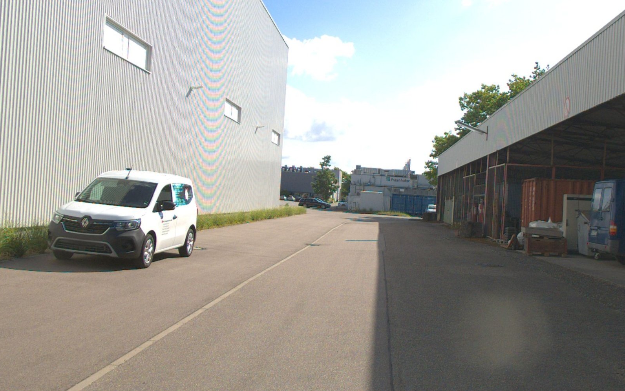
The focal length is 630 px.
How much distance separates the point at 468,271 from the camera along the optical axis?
47.9ft

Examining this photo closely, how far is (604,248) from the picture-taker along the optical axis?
17.1m

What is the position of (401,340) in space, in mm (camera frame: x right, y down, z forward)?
(998, 1549, 7064)

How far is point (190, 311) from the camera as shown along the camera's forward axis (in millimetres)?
8610

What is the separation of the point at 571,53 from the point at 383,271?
854 cm

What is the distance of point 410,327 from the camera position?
789cm

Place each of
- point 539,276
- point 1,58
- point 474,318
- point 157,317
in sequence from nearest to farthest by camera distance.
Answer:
point 157,317, point 474,318, point 539,276, point 1,58

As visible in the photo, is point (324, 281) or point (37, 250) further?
point (37, 250)

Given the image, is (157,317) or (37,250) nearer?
(157,317)

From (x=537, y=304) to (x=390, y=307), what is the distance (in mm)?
2520

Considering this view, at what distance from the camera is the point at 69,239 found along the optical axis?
1113 cm

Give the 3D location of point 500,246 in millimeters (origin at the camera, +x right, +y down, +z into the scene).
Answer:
(7047, 1830, 23612)

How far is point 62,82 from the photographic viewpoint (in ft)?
59.6

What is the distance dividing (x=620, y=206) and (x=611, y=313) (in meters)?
8.21

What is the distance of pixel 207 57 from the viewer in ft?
106

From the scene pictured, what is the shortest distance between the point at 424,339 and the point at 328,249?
519 inches

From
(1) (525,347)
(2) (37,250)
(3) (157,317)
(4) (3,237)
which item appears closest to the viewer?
(1) (525,347)

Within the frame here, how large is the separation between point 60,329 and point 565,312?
6.86 meters

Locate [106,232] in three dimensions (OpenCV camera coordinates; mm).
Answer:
(-3739, 631, 11653)

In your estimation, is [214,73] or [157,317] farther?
[214,73]

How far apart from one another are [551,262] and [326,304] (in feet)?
35.3

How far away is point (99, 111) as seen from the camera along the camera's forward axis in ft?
67.7

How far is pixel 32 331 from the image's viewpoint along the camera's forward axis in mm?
6777
